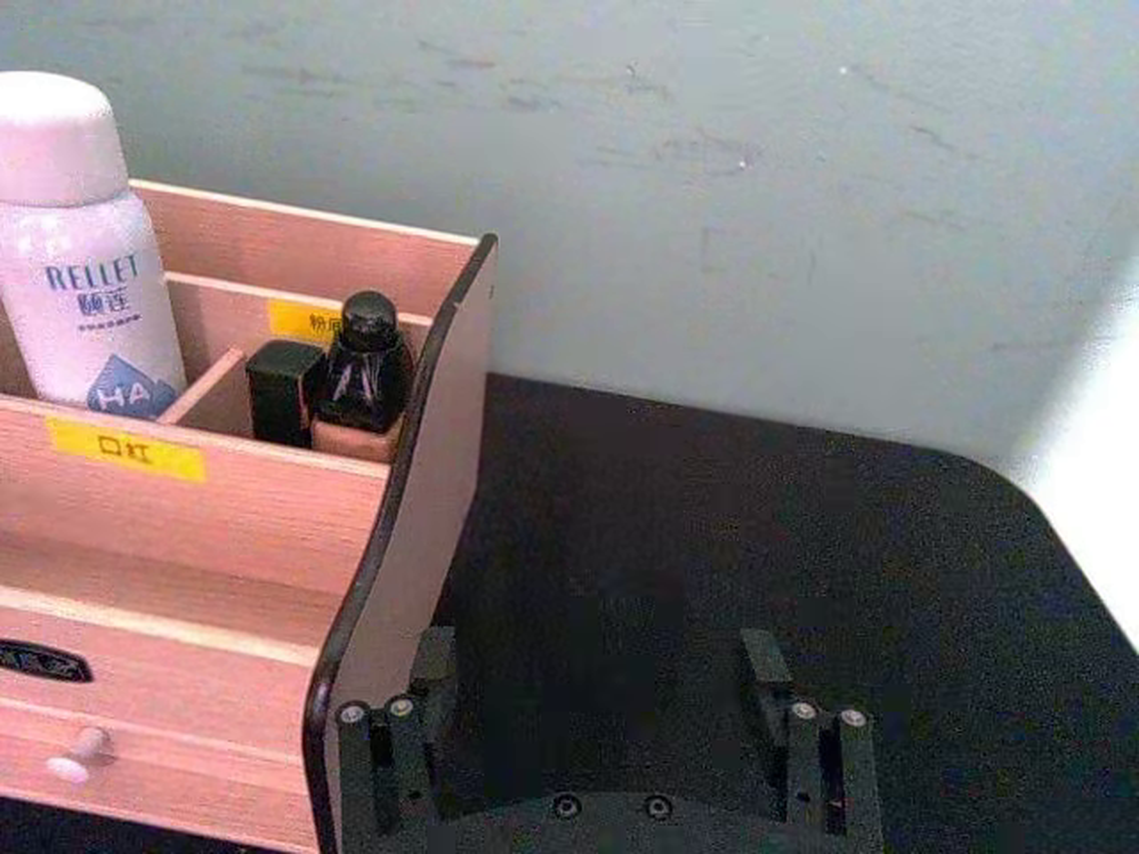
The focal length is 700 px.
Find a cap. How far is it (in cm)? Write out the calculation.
Position in the image: (61, 152)
Opposite edges: (64, 77), (64, 205)
Size in the image = 205 - 77 = 128 px
Real size: about 3.4 cm
Depth = focal length * real size / size in the image = 700 * 3.4 / 128 = 18.6 cm
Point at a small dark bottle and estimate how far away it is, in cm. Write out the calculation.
Position in the image: (369, 356)
Opposite edges: (356, 428), (385, 298)
Size in the image = sqrt((385 - 356)^2 + (428 - 298)^2) = 133 px
Real size: about 4.2 cm
Depth = focal length * real size / size in the image = 700 * 4.2 / 133 = 22.1 cm
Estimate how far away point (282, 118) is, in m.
0.386
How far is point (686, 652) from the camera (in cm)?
29.9
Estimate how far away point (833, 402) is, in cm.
45.2
